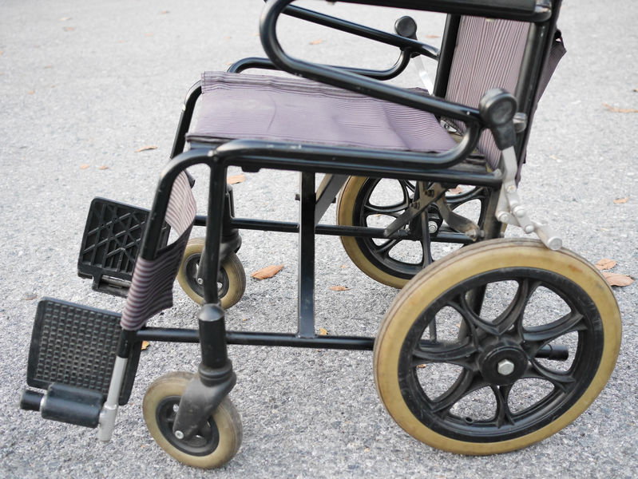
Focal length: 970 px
The yellowed rubber tire @ 467,270 less wide than 0.16 metres? Return a boolean.
false

0.5 metres: is the black plastic rear wheel rim @ 472,361 wider than that? Return a boolean.
false

If you stretched a string from the armrest @ 358,71 straight to the black plastic rear wheel rim @ 472,361, how long would it be? Round it.
In the real scene, the armrest @ 358,71 and the black plastic rear wheel rim @ 472,361 are separated by 0.6 metres, point to point.

The armrest @ 358,71 and the yellowed rubber tire @ 467,270: which of them is farther from the lens?
Of the armrest @ 358,71 and the yellowed rubber tire @ 467,270, the one sitting further away is the armrest.

Measure the gray seat cushion @ 311,115 for me, longest side. Round it.
A ruler laid along the gray seat cushion @ 311,115 would read about 0.4 metres.

Can you tell how far the gray seat cushion @ 311,115 is from the camera? Round it.
The distance between the lens and the gray seat cushion @ 311,115 is 1.5 metres.

